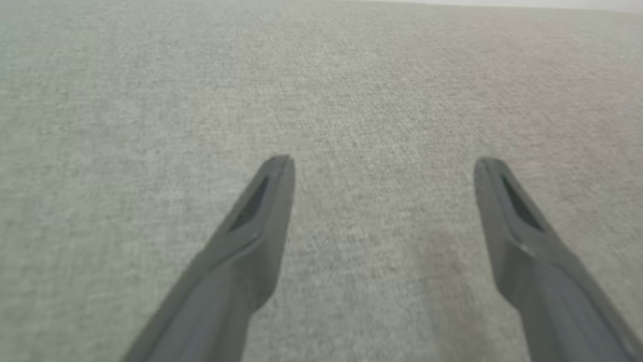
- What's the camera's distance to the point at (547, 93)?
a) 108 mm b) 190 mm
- b
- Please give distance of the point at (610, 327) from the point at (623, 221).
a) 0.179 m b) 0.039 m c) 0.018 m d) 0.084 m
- d
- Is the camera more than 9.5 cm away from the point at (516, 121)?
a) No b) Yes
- b
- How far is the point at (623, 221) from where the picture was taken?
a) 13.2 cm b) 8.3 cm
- a
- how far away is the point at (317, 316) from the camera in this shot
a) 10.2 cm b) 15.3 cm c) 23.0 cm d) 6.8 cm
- a
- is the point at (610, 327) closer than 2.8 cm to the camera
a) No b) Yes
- a
